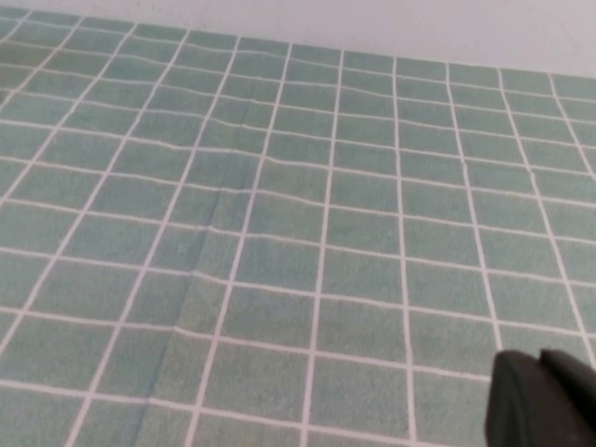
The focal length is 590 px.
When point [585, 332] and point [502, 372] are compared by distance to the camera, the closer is point [502, 372].
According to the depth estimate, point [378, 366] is 27.2cm from the camera.
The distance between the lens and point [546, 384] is 9.8cm.
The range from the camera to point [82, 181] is 34.4cm.
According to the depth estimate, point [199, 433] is 23.8cm from the camera.
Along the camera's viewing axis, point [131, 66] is 44.7cm out.
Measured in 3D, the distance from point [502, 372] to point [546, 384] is 1.0cm.
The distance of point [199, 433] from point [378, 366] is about 8.5cm.
